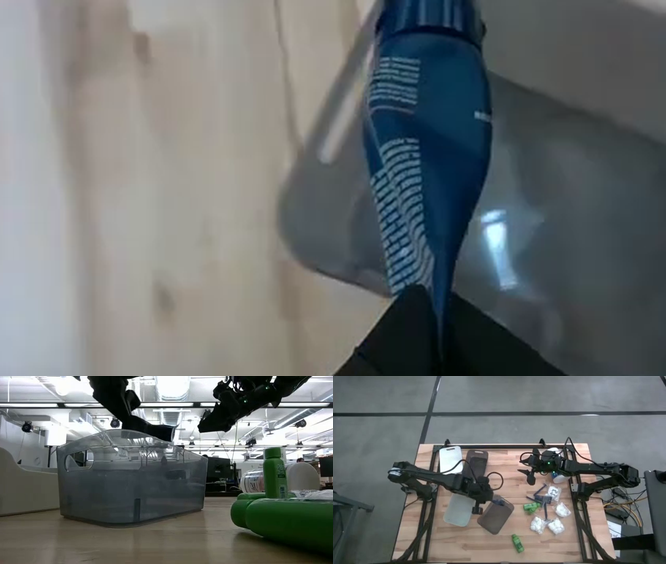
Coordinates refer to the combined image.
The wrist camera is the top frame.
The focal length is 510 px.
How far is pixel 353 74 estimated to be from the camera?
11.08 inches

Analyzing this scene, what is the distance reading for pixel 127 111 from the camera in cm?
30.2

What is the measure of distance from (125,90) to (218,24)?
64 mm

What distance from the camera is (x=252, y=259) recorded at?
0.889 ft

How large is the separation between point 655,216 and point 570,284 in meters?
0.054

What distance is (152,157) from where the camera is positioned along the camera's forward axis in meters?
0.294

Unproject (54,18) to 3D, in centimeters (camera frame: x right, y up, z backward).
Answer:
(-16.3, 9.9, -32.4)

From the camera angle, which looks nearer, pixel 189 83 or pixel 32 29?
pixel 189 83

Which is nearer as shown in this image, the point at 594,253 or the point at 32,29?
the point at 594,253

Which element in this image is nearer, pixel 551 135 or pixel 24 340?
pixel 551 135

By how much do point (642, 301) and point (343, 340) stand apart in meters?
0.146

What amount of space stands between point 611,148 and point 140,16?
0.270 metres

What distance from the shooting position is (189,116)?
0.295 metres

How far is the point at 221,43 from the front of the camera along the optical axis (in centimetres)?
30.0

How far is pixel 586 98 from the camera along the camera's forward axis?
255 mm

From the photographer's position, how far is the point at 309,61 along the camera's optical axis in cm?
28.8

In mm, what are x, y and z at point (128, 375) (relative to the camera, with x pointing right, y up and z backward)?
(-105, -97, -271)
